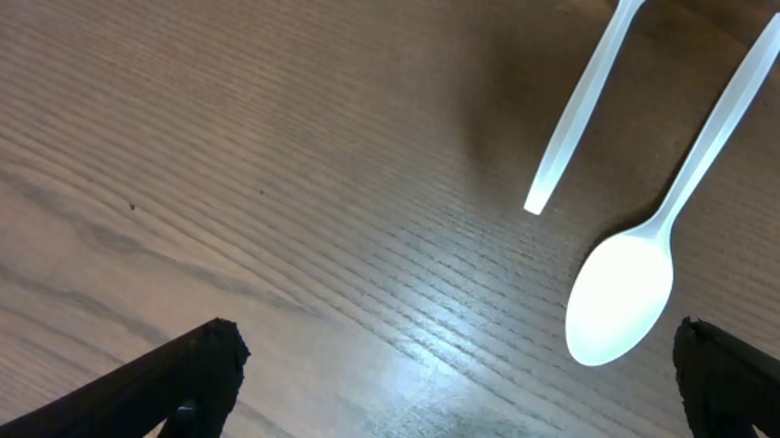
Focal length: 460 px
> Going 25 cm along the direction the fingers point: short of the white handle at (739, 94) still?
No
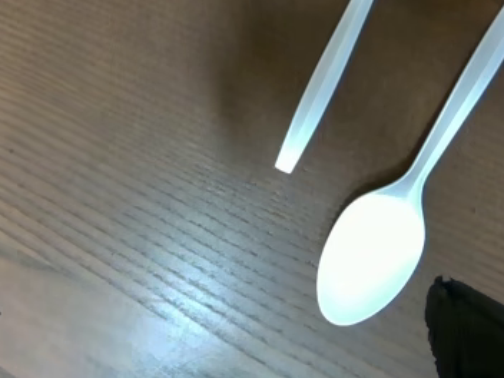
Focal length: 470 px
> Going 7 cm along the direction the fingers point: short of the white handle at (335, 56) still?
Yes
